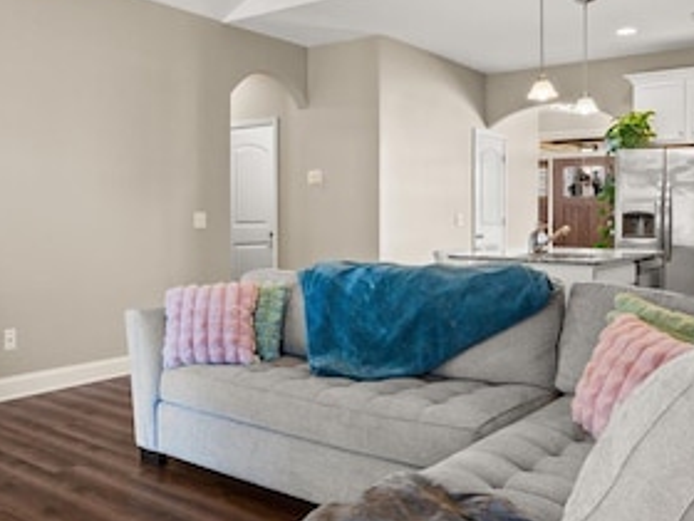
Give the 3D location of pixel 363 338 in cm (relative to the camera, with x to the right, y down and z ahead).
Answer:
(5, 31, 305)

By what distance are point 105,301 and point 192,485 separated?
228 cm

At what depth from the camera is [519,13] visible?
5796mm

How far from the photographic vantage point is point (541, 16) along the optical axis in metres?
5.84

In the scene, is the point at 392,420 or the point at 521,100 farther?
the point at 521,100

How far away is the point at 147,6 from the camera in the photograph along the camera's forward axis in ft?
17.1

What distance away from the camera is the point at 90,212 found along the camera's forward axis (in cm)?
492

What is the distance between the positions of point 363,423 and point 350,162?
419 centimetres

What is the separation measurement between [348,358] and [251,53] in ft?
12.7

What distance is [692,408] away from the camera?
4.29 feet

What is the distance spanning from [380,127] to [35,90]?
9.75 feet

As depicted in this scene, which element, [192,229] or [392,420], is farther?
[192,229]

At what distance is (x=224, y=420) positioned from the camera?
3026 millimetres

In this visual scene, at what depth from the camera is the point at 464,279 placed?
120 inches

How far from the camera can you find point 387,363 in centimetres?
301

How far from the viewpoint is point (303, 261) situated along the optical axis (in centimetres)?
697

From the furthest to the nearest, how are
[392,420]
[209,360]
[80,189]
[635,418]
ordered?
[80,189]
[209,360]
[392,420]
[635,418]

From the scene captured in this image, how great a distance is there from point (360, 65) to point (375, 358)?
408cm

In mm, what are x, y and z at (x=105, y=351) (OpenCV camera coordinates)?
(-1706, 627, 5038)

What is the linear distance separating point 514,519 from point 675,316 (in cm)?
114

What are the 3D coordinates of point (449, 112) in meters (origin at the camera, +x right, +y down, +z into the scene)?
(1.00, -1.50, 7.49)

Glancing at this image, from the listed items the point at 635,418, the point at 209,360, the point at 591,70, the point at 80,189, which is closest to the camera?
the point at 635,418
